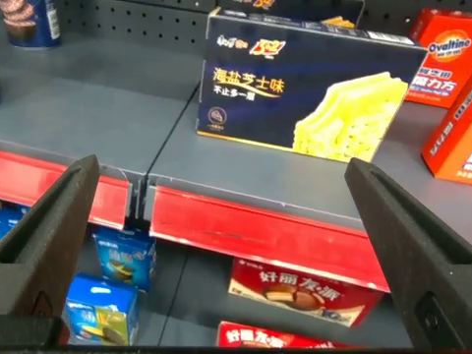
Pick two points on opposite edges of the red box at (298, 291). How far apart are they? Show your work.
Actual span ≈ 26.5 cm
Endpoints: (232, 274), (369, 310)
Span in the image = √((369 - 232)² + (310 - 274)²) = 142 px
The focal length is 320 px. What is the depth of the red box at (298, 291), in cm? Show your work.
Depth = focal length · actual span / span in the image = 320 · 26.5 / 142 = 59.7 cm
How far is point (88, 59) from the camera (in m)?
0.44
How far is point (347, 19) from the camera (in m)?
0.42
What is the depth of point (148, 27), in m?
0.49
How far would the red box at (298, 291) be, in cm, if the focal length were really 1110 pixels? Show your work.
Depth = focal length · actual span / span in the image = 1110 · 26.5 / 142 = 207.1 cm
